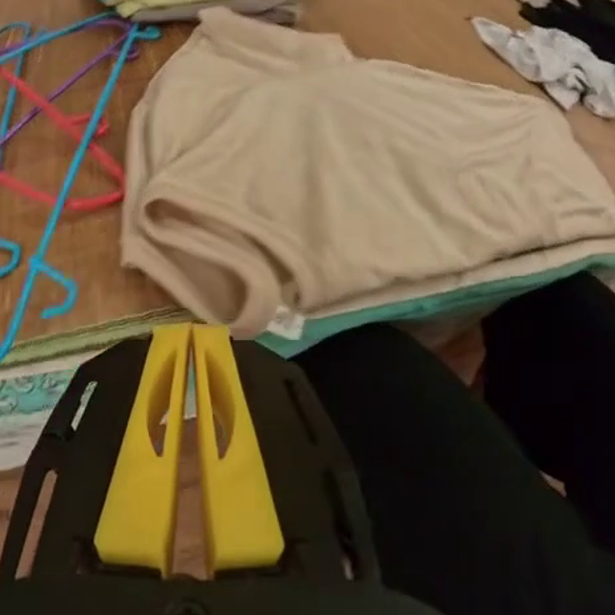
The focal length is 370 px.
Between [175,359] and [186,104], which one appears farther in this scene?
[186,104]

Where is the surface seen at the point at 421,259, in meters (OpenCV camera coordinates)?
(0.081, -0.033, 0.264)

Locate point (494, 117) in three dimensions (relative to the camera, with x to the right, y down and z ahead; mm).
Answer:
(239, -223, 409)

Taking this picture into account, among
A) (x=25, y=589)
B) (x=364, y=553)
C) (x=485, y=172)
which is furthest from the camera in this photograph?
(x=485, y=172)

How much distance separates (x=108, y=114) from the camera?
0.925 feet

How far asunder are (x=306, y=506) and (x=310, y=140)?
0.913ft

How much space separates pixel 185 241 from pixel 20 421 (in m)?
0.174

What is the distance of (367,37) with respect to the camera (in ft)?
1.527

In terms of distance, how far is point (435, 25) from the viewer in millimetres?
592

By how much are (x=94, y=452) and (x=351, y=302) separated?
20.0 cm

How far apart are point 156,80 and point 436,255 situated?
0.929 ft

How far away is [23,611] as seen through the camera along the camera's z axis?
0.033 metres

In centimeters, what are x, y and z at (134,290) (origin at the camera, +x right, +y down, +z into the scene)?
(-10.8, -1.2, 22.0)

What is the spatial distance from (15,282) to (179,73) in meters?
0.237

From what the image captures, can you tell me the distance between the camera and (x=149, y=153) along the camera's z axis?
0.251m

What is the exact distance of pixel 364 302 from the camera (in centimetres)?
25.6

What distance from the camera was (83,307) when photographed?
0.677 feet

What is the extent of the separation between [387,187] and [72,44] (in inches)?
15.56

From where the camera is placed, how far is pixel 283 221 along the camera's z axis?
246 mm

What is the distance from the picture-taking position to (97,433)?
7.1 cm

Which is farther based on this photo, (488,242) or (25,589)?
(488,242)

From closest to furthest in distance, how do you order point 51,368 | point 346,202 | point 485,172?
point 51,368 < point 346,202 < point 485,172

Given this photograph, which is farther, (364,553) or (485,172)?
(485,172)
